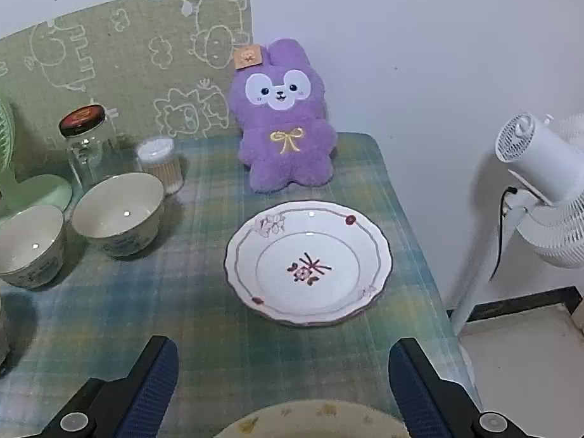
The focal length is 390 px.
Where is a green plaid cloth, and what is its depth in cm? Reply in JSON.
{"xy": [71, 331], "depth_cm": 39.5}
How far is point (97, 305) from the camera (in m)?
0.420
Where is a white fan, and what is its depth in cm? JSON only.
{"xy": [578, 168], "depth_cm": 49.2}
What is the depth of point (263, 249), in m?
0.450
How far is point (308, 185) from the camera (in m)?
0.546
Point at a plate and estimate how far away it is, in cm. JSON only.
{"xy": [304, 262], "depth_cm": 44.0}
